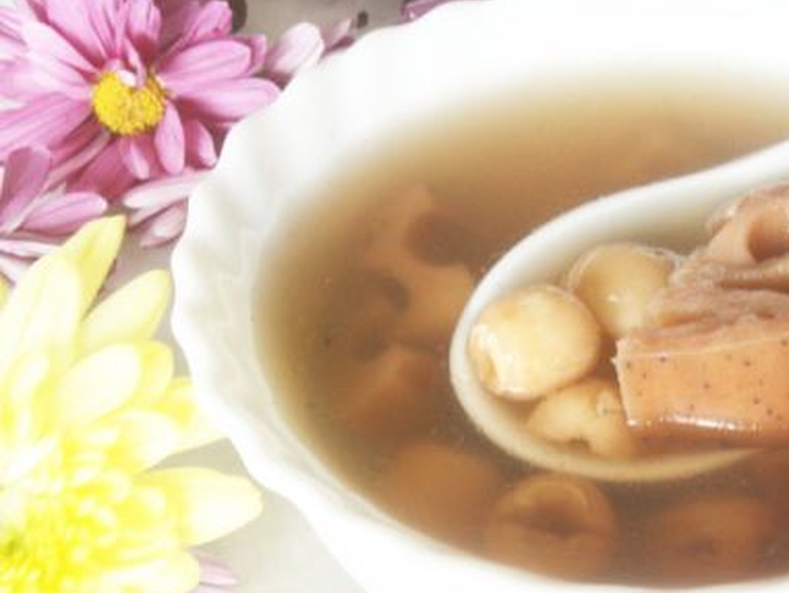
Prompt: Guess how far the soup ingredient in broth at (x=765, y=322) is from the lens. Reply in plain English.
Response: The soup ingredient in broth at (x=765, y=322) sits 11.2 inches from the camera.

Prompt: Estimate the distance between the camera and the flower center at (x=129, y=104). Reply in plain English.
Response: The range from the camera to the flower center at (x=129, y=104) is 14.0 inches.

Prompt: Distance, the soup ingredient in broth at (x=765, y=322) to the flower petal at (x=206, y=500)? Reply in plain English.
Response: The distance separating the soup ingredient in broth at (x=765, y=322) and the flower petal at (x=206, y=500) is roughly 3.0 inches.

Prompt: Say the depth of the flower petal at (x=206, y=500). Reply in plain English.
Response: The distance from the camera to the flower petal at (x=206, y=500) comes out to 11.8 inches.

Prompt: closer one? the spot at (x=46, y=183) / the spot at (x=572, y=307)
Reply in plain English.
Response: Out of the spot at (x=46, y=183) and the spot at (x=572, y=307), closest to the camera is the spot at (x=572, y=307).

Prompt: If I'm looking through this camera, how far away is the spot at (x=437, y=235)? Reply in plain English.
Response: From where the picture was taken, the spot at (x=437, y=235) is about 12.9 inches away.

